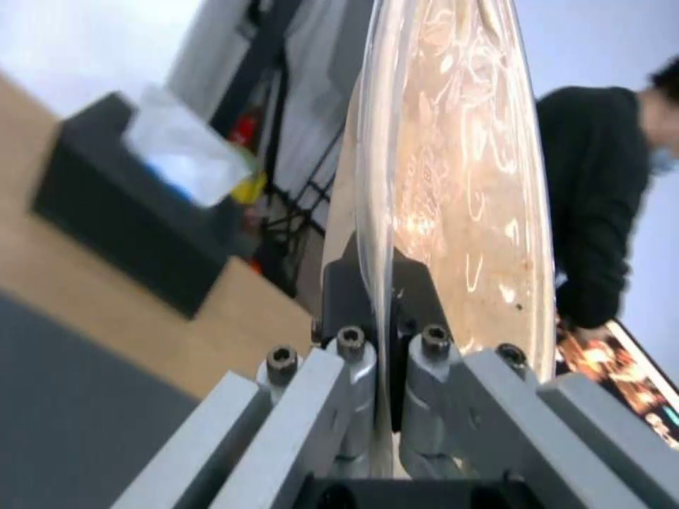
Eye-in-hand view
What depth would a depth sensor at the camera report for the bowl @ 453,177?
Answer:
~185 millimeters.
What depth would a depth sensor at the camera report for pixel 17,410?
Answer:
~273 millimeters.
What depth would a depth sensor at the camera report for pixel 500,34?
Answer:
~188 millimeters.
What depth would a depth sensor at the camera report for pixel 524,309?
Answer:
~182 millimeters.
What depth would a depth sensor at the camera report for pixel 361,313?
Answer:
~111 millimeters.
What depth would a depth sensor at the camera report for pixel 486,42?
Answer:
~186 millimeters.
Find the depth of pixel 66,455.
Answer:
~278 millimeters.
